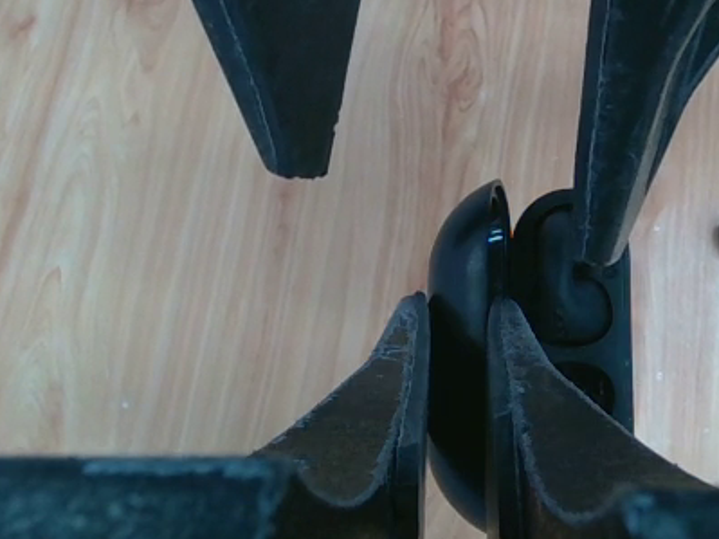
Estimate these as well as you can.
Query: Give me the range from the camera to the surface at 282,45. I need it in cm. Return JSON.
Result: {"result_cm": 11.9}
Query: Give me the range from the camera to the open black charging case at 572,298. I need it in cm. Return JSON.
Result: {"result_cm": 14.6}
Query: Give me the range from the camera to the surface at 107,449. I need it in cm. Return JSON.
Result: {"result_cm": 39.6}
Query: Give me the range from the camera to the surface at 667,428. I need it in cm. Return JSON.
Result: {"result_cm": 33.8}
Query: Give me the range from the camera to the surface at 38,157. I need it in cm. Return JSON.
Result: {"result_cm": 43.9}
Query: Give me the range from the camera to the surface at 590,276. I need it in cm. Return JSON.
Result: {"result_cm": 14.7}
